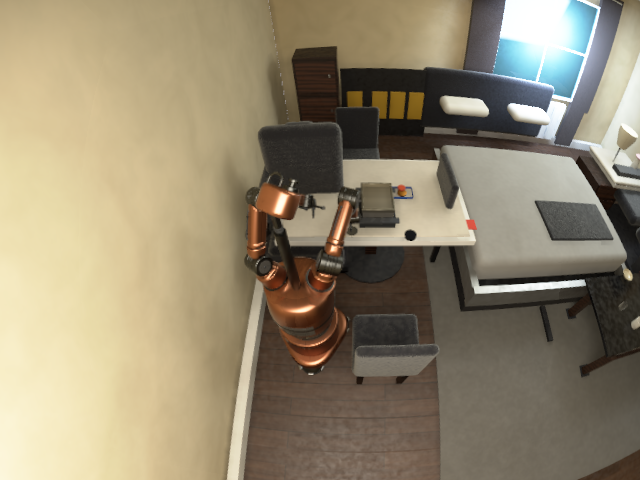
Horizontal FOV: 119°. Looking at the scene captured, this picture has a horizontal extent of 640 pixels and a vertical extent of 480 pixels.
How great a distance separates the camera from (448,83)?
3.08 metres

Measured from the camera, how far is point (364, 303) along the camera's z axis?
250.6cm

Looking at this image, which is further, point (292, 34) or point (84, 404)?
point (292, 34)

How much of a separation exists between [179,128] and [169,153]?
6.42 inches

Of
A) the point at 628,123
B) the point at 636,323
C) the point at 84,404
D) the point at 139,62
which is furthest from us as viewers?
the point at 628,123

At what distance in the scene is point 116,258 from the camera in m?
0.94

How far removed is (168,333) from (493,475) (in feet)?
7.70

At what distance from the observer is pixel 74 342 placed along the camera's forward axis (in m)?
0.70

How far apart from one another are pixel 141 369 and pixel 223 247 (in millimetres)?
1041

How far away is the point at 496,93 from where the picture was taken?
120.69 inches

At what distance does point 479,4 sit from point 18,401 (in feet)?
14.22

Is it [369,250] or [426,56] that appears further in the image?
[426,56]

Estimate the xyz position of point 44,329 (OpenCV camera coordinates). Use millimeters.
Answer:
(-772, 251, 590)

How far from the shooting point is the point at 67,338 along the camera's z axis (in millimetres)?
675

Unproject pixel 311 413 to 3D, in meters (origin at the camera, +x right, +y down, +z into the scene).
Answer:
(-0.062, 1.266, 2.000)

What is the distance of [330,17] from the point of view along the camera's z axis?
2793 mm

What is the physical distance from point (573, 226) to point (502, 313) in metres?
1.03

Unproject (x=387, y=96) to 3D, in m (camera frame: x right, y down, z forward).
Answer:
(0.808, -1.718, 3.350)

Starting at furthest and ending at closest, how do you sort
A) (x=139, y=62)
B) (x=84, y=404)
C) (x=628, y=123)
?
(x=628, y=123) > (x=139, y=62) > (x=84, y=404)

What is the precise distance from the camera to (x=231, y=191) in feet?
6.82

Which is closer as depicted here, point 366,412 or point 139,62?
point 139,62

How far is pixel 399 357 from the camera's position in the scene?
1.31 meters

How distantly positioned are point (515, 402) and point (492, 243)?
128.1cm
